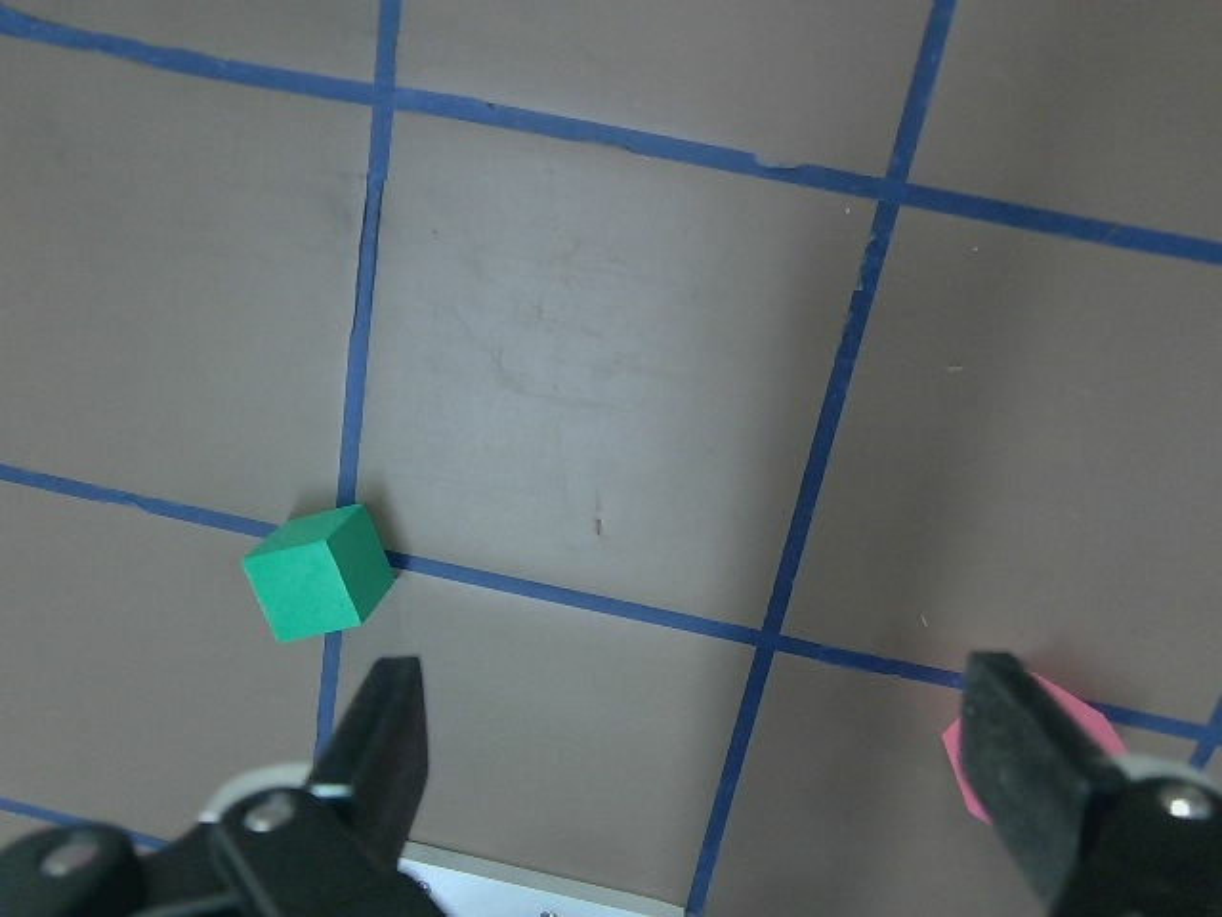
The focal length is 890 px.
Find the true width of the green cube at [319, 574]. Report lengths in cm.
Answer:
6.6 centimeters
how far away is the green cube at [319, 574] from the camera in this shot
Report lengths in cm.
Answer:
The green cube at [319, 574] sits about 44.5 centimeters away.
